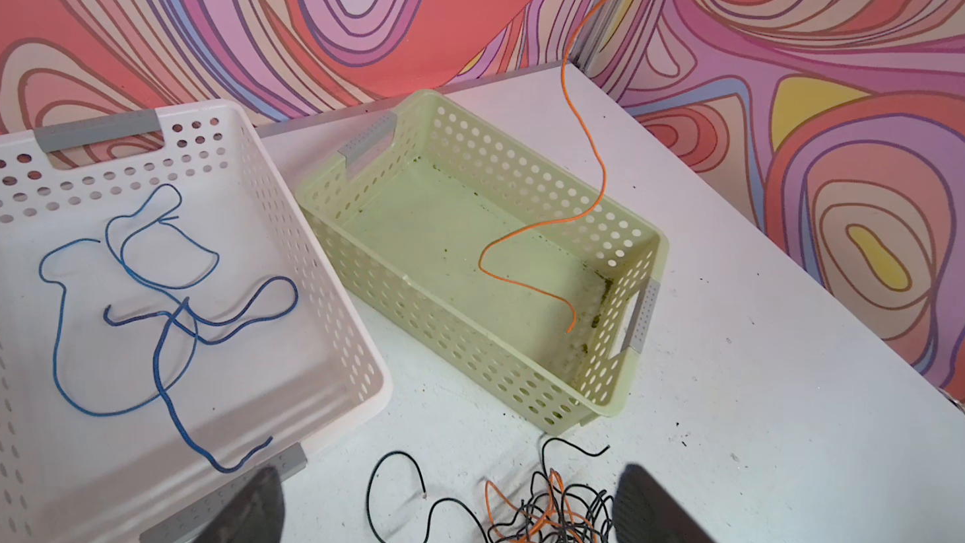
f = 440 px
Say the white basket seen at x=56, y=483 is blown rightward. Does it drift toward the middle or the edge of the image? The middle
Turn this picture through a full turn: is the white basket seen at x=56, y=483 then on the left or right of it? Left
